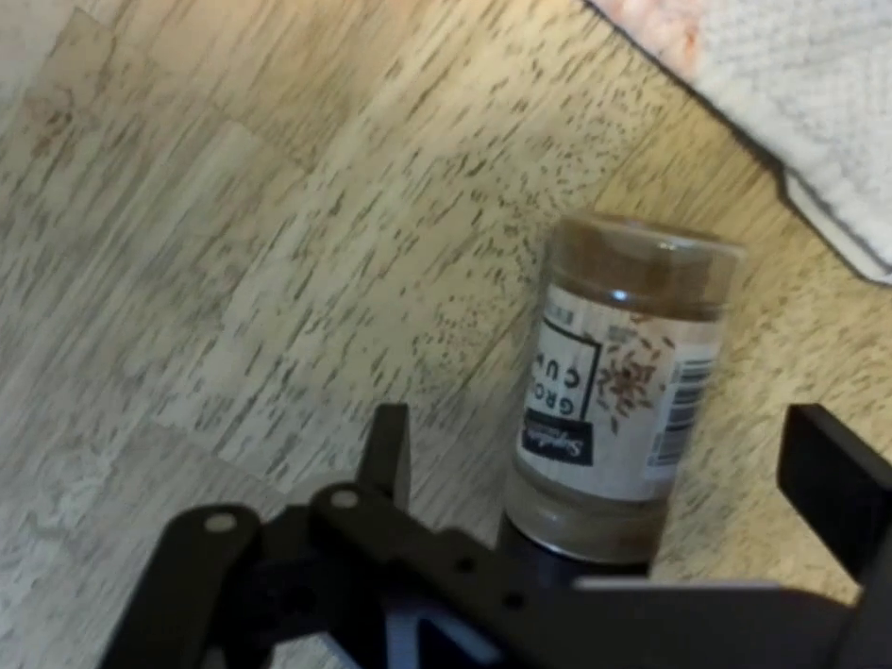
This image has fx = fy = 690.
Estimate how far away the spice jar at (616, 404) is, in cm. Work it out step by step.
True size ~ 4.3 cm
Edges: (527, 385), (694, 421)
Size in the image = sqrt((694 - 527)**2 + (421 - 385)**2) = 171 px
Distance from the camera = focal length * true size / size in the image = 690 * 4.3 / 171 = 17.4 cm
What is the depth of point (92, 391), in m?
0.194
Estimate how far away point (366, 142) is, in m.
0.179
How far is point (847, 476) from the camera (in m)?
0.133
